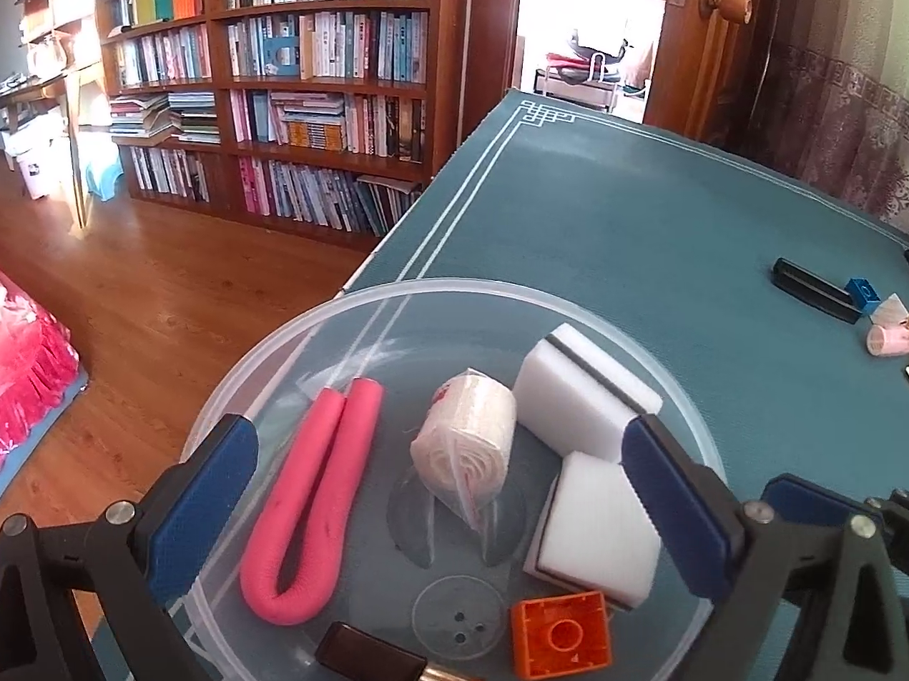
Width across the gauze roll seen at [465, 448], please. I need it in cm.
3.5 cm
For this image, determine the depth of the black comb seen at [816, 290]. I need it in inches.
10.6 in
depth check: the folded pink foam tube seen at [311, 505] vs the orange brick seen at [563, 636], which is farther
the folded pink foam tube
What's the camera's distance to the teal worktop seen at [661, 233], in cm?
33.6 cm
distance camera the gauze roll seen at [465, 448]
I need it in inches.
6.0 in
